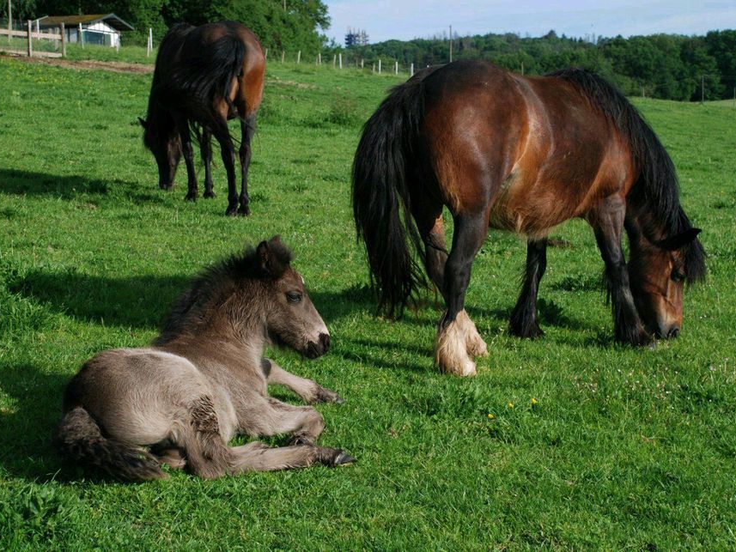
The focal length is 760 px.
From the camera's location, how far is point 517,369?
6453 mm

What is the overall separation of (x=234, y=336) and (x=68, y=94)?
22316mm

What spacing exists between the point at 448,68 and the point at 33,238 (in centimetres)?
605

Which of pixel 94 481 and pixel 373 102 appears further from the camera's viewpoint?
pixel 373 102

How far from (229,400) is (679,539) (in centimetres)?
272

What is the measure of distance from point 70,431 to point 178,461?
67 centimetres

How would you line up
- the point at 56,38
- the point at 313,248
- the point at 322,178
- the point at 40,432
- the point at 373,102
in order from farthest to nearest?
the point at 56,38
the point at 373,102
the point at 322,178
the point at 313,248
the point at 40,432

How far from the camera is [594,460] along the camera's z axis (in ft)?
15.5

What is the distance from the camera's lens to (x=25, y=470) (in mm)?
4409

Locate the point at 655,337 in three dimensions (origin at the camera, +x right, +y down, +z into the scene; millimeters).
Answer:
(2748, 590, 7262)

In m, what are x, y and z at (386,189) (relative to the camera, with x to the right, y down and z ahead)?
(0.15, -0.71, 6.25)

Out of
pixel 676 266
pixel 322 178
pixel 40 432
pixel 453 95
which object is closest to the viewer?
pixel 40 432

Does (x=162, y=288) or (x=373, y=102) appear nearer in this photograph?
(x=162, y=288)

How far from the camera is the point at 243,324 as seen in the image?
530 centimetres

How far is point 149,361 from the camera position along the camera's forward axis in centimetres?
449

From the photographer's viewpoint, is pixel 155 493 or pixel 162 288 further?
pixel 162 288

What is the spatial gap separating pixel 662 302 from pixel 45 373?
18.2ft

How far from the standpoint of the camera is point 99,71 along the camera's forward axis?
3078cm

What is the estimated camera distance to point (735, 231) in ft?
40.9

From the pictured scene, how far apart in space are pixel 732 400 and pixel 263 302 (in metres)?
3.51

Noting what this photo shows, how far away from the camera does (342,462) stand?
15.2 feet

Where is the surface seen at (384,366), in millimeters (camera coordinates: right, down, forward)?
(138, 768, 6448)

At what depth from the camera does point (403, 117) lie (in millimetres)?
6286
